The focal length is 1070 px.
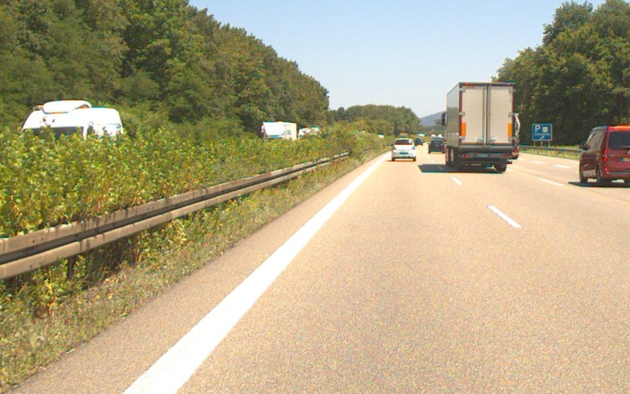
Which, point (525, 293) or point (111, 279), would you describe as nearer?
point (525, 293)

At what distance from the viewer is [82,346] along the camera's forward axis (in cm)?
811

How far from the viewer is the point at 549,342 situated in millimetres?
7946

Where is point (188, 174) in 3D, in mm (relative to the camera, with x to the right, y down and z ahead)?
(-1643, -289, 14217)

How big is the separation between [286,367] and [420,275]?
4.84 m

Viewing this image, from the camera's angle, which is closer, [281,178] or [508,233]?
[508,233]

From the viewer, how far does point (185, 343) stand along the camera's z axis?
26.5ft

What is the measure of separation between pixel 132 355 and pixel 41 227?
6.75 ft

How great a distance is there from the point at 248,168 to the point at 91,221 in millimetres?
11879

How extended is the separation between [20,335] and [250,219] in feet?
37.7

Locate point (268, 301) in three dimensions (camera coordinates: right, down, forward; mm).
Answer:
(-424, 928, 10111)

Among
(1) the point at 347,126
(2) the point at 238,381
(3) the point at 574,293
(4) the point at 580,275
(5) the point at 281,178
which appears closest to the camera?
(2) the point at 238,381

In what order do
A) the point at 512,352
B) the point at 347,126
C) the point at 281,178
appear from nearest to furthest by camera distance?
the point at 512,352, the point at 281,178, the point at 347,126

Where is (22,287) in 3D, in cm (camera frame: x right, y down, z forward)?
(-267, 78, 1015)

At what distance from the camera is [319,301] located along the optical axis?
10.1 meters

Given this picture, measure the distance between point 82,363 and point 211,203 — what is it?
32.0ft

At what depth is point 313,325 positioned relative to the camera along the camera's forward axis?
8.81 meters

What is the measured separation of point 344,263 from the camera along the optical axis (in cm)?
1304

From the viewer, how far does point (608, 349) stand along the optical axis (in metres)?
7.75

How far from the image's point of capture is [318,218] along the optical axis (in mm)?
20083

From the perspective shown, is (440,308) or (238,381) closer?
(238,381)

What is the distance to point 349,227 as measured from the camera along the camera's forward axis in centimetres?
1837

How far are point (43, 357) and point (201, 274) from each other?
477 centimetres
